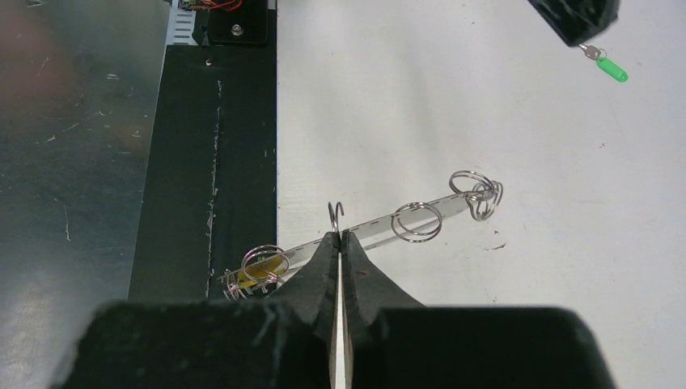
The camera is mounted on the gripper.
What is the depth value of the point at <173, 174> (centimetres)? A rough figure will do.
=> It's 35 cm away.
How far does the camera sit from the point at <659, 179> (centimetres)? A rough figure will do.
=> About 44 cm.
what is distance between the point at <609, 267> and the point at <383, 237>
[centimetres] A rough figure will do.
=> Estimated: 26 cm.
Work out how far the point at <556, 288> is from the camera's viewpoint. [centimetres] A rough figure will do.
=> 36 cm or so.
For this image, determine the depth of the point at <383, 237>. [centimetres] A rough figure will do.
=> Roughly 36 cm from the viewpoint.
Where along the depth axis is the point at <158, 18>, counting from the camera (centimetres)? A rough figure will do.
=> Its depth is about 42 cm.
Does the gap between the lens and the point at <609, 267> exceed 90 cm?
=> no
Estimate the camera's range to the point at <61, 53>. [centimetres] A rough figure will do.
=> That's 38 cm.
